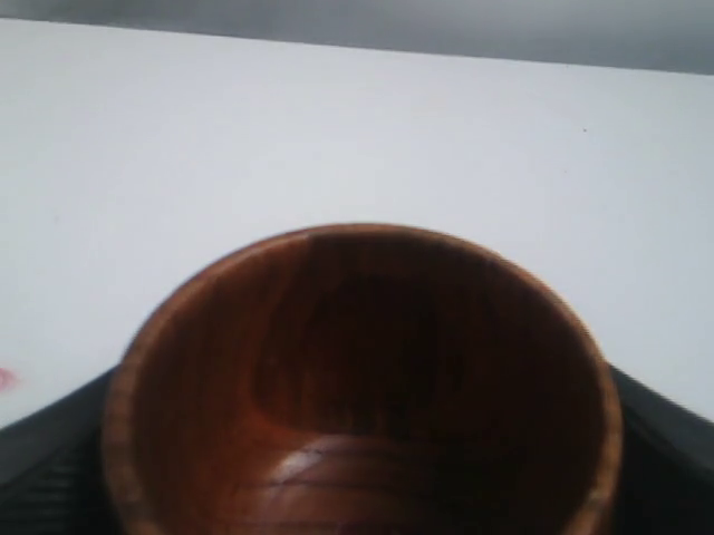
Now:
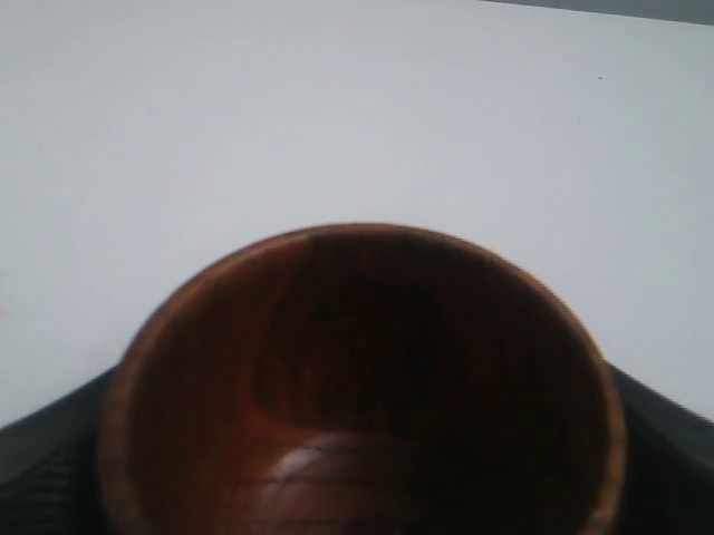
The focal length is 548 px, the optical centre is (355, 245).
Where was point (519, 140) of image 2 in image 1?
[508, 193]
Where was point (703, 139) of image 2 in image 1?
[685, 186]
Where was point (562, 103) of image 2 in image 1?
[549, 154]
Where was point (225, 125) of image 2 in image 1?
[230, 187]
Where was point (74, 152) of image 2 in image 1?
[88, 219]
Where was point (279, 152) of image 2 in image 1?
[281, 212]
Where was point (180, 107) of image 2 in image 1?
[187, 171]
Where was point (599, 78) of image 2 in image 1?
[584, 128]
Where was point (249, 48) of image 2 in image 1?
[251, 110]
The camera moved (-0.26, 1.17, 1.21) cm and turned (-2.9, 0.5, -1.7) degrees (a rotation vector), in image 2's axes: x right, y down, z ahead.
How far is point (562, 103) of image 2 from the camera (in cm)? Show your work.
In image 1: (549, 154)
Lens distortion: small
Corrected for the turn = (549, 154) rotated by (2.9, -0.5, 1.7) degrees = (548, 131)
Shift in y = 131 − 103 = 28 px
Pixels from centre = 131 − 245 = -114 px
Depth = (focal length × move down − pixels from centre × move ahead) ÷ shift = (548 × 1.17 − (-114) × 1.21) ÷ 28 = (641.16 − (-137.94)) ÷ 28 = 779.1 ÷ 28 = 27.8 cm
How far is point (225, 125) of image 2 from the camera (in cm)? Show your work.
In image 1: (230, 187)
Lens distortion: small
Corrected for the turn = (230, 187) rotated by (2.9, -0.5, 1.7) degrees = (226, 155)
Shift in y = 155 − 125 = 30 px
Pixels from centre = 155 − 245 = -90 px
Depth = (focal length × move down − pixels from centre × move ahead) ÷ shift = (548 × 1.17 − (-90) × 1.21) ÷ 30 = (641.16 − (-108.9)) ÷ 30 = 750.06 ÷ 30 = 25.0 cm
